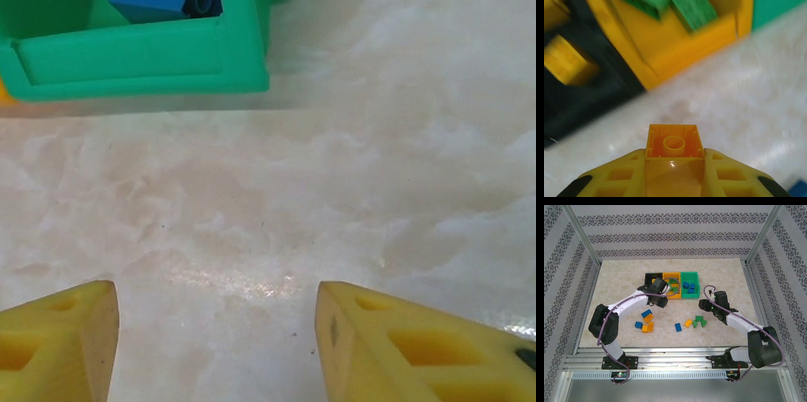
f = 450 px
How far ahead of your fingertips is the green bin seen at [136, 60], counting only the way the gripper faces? Approximately 3.9 inches
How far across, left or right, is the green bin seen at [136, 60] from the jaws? 1.2 inches to the left
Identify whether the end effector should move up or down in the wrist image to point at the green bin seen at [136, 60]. Up
